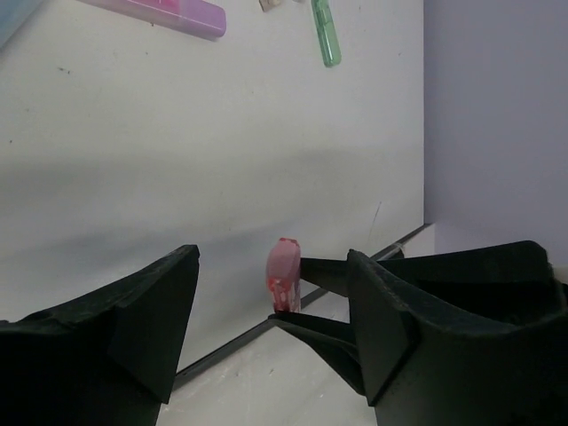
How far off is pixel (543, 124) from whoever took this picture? It's about 63.0 cm away.
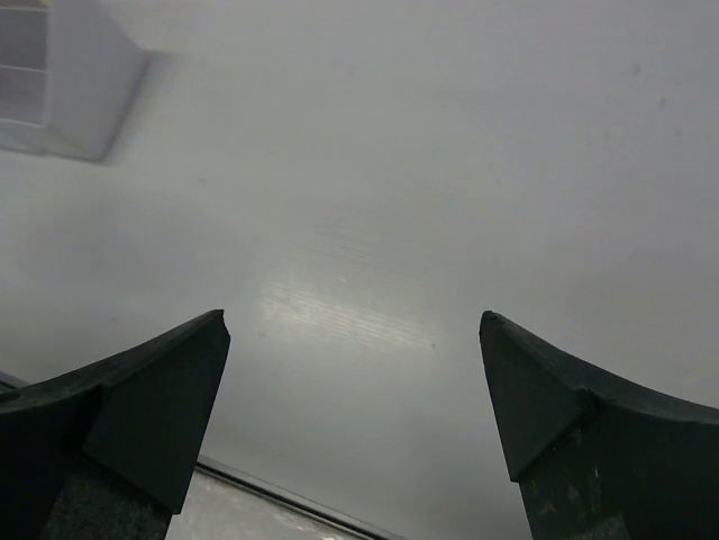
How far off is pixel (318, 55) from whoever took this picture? It's about 45.2 cm away.
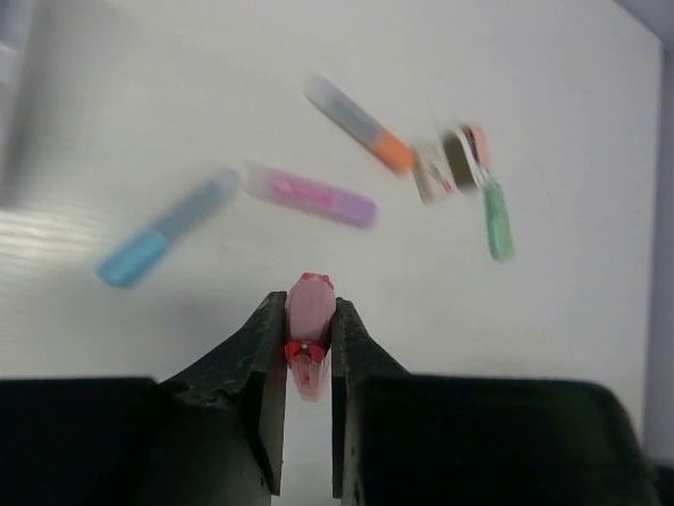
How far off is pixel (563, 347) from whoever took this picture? It's about 56.2 cm away.
